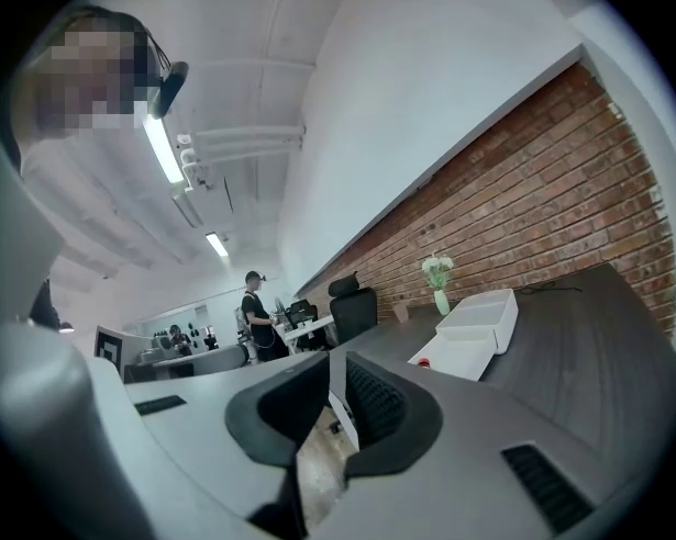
camera depth of the box seen at (474, 336) (cm):
37
real distance the box seen at (474, 336) to the point at (274, 180) (cm):
317
the point at (186, 288) ↔ the point at (212, 318) distance (cm):
124
depth at the point at (186, 288) (cm):
391
range offset the point at (212, 240) behind the point at (313, 255) (cm):
70
